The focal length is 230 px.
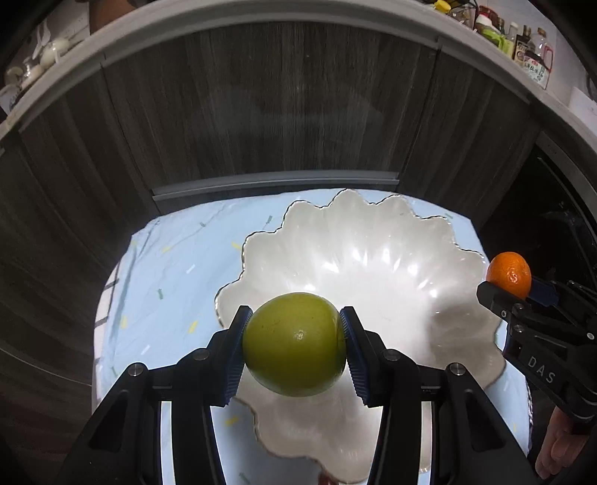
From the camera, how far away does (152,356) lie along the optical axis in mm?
198

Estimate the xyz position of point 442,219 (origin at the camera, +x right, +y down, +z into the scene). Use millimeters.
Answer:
(173, -40, 229)

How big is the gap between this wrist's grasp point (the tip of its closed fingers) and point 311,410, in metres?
0.117

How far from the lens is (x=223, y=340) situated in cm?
8.3

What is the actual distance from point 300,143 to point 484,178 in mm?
555

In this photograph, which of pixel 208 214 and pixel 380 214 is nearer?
pixel 380 214

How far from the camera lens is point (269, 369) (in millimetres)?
80

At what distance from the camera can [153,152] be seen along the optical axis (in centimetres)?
36.2

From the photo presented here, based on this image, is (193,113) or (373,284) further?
(193,113)

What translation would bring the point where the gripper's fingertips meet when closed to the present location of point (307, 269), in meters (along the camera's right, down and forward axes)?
(0.013, -0.018, 0.120)

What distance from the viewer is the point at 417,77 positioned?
0.280 meters

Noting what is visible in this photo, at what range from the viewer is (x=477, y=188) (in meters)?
0.515

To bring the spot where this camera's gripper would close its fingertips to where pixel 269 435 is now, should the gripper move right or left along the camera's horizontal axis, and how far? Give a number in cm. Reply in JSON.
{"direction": "left", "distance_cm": 1.9}

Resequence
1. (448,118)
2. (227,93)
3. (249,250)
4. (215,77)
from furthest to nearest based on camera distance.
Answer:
(448,118), (227,93), (215,77), (249,250)

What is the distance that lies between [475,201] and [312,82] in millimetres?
620

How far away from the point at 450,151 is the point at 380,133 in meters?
0.200

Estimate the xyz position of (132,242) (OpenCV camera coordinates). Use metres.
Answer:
(-0.246, -0.018, 0.283)

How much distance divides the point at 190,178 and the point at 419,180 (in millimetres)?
539

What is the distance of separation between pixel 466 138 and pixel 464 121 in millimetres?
50

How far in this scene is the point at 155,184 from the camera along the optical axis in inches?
16.79

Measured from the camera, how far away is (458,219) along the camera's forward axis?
12.25 inches

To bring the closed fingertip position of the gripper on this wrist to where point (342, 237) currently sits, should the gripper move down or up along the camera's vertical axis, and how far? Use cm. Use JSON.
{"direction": "up", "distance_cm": 5.4}

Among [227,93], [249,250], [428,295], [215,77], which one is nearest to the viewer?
[249,250]

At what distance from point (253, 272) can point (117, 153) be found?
0.422 meters

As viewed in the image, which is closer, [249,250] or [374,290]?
[249,250]

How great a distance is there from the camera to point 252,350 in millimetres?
84

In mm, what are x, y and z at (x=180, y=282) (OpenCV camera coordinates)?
(-141, 35, 253)
